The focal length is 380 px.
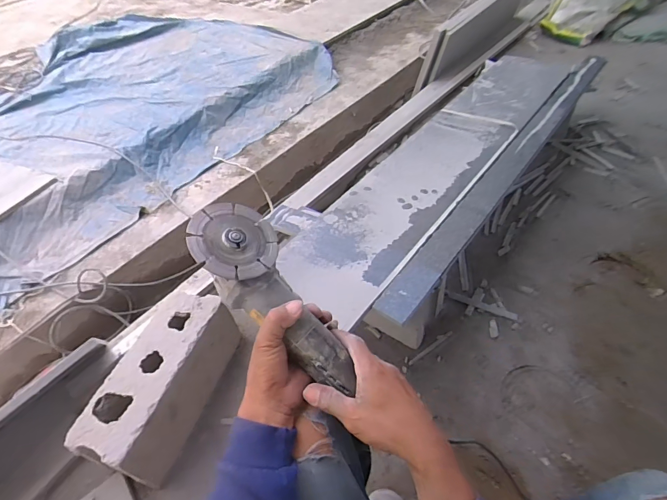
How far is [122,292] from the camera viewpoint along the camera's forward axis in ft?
4.311

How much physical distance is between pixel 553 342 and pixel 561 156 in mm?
846

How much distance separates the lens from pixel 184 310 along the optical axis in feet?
2.990

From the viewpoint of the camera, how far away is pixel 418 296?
779 mm

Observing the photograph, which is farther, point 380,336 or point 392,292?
point 380,336

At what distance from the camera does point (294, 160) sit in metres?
1.748

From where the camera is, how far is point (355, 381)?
439 millimetres

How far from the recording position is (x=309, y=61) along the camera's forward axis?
7.185 ft

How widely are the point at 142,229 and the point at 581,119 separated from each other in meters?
1.838

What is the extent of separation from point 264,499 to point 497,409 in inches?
26.61

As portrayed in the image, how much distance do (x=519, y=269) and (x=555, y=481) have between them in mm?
553

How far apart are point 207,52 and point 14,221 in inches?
57.32

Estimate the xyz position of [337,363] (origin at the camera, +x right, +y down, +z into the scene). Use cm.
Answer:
(0.5, 13.3, 44.8)

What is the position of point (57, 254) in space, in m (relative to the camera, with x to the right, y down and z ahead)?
(-0.995, 0.015, 1.380)

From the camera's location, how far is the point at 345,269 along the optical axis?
85.1 cm

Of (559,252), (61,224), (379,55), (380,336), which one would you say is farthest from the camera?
(379,55)

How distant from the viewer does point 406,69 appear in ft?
7.412

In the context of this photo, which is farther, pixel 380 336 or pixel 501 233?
pixel 501 233

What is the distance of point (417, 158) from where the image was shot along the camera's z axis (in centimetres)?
114.0

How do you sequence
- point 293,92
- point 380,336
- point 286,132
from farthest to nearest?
1. point 293,92
2. point 286,132
3. point 380,336

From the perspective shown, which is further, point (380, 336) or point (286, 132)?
point (286, 132)

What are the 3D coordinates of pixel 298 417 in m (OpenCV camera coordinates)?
(-0.042, 0.199, 0.454)

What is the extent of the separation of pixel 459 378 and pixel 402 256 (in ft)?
1.093
